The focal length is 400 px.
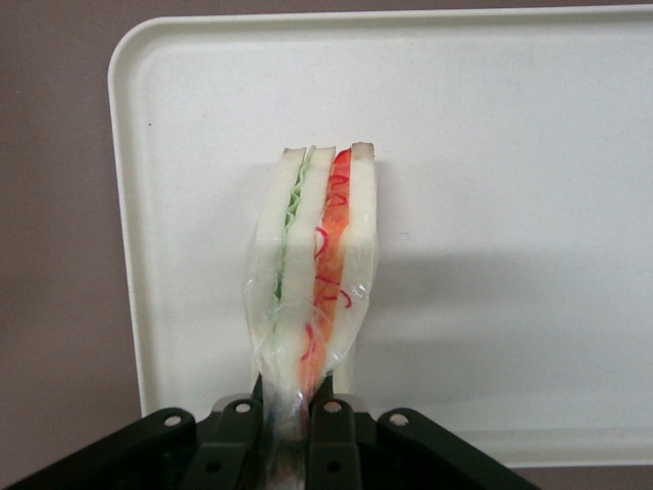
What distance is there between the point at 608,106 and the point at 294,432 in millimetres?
240

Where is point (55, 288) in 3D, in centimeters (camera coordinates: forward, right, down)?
(24.0, -16.7, 2.3)

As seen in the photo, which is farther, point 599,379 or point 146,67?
point 599,379

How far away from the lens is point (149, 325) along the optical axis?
24.0 centimetres

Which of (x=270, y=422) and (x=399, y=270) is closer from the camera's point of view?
(x=270, y=422)

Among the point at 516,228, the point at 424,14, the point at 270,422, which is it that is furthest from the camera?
the point at 516,228

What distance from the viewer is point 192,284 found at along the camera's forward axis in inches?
9.37

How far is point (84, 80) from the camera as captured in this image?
22.2cm

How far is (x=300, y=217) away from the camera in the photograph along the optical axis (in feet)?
0.496

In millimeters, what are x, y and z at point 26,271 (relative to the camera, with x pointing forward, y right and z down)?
(239, -184, 13)

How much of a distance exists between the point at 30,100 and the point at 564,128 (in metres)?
0.305

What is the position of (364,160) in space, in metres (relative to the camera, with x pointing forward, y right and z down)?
(0.177, 0.016, -0.040)

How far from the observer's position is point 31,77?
0.727ft

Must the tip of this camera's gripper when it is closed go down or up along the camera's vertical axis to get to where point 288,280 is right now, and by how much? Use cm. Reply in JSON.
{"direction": "up", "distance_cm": 4.2}

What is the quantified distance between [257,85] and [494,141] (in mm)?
138

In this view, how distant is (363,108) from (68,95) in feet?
0.549

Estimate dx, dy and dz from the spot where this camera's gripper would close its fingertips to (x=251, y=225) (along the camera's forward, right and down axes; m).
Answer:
(0.069, -0.034, -0.067)

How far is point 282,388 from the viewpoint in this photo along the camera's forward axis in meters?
0.130

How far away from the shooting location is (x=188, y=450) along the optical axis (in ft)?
0.349

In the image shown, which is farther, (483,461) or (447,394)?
(447,394)

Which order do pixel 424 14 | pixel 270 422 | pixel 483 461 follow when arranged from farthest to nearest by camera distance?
pixel 424 14 → pixel 270 422 → pixel 483 461

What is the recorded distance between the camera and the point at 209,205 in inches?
9.09

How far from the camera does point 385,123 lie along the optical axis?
8.82 inches

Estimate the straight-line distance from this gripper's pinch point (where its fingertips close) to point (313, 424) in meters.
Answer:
0.055

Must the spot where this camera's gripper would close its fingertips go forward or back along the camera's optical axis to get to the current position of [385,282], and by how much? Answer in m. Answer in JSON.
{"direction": "forward", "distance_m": 0.074}

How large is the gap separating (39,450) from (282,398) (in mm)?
231

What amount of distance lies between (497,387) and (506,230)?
9.9 cm
